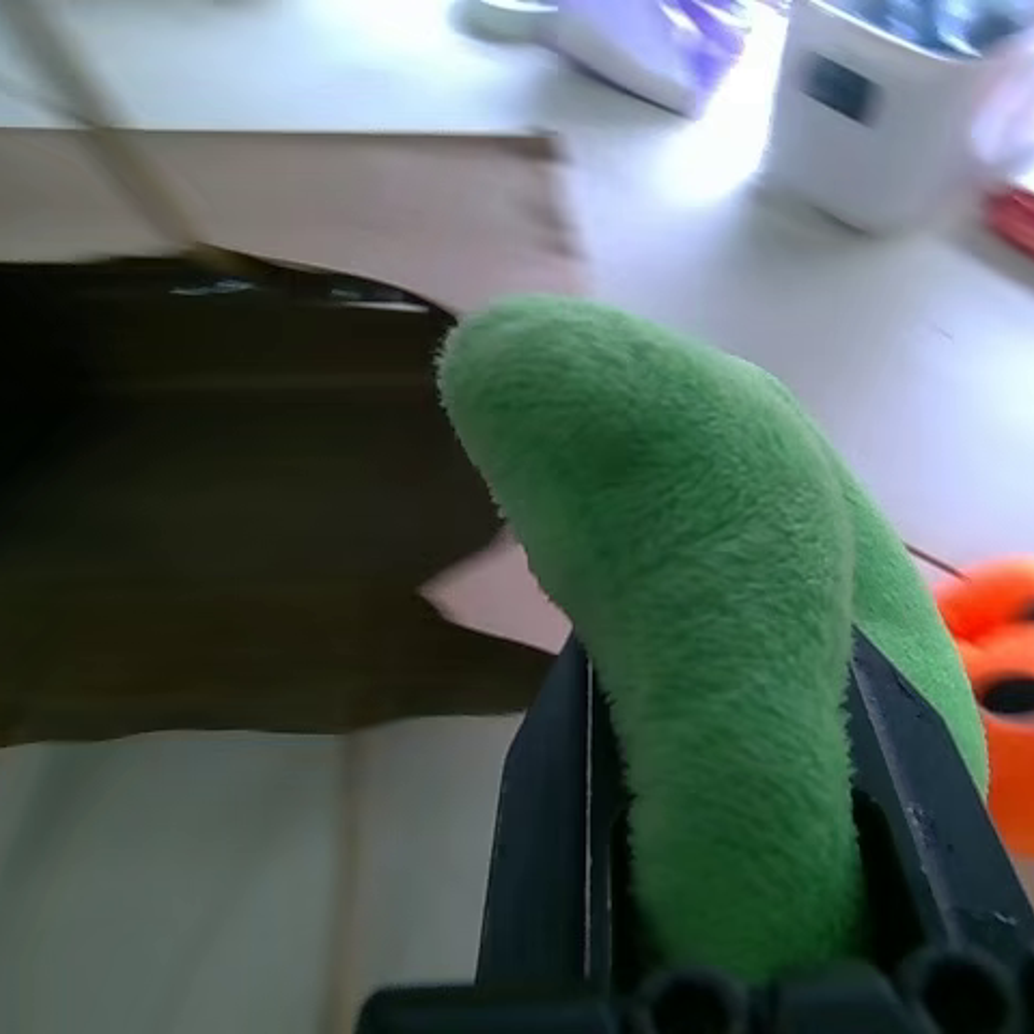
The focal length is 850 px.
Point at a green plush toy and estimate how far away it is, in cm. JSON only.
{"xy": [703, 606], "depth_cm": 6.5}
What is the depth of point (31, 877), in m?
0.191
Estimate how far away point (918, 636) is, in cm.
10.9
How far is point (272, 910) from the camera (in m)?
0.195
